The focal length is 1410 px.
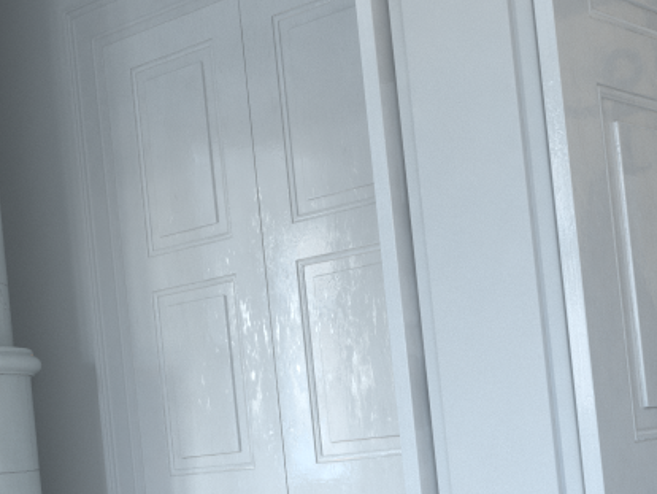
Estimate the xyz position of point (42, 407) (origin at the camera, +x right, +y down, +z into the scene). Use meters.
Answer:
(-1.03, 0.57, 5.01)

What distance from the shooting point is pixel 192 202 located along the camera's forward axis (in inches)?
177

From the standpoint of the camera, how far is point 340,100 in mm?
4135

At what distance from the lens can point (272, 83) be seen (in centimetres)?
431

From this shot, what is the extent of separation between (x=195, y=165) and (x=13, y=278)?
104 cm

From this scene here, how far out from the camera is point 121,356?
4669mm

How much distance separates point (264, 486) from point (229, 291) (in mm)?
618

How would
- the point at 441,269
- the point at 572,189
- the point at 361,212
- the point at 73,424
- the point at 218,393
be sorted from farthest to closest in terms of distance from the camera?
1. the point at 73,424
2. the point at 218,393
3. the point at 361,212
4. the point at 441,269
5. the point at 572,189

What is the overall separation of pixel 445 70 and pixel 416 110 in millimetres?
86

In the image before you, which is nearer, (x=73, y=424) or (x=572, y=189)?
(x=572, y=189)

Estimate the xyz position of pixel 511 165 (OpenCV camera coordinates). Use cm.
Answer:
(31, -13, 238)

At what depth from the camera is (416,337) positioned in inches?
99.2

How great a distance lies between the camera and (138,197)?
183 inches

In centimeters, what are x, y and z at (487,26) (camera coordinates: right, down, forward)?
(27, -37, 243)

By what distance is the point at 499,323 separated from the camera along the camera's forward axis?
2383 millimetres

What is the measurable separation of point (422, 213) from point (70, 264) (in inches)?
105

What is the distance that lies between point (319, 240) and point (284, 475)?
72cm

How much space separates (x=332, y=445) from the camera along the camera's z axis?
4104 millimetres

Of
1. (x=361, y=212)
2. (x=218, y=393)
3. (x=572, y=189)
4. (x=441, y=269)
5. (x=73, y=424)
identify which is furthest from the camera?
(x=73, y=424)

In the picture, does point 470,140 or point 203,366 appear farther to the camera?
point 203,366

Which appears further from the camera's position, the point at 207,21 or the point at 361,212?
the point at 207,21

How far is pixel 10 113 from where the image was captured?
5.17 meters

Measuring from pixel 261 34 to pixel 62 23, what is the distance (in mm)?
909
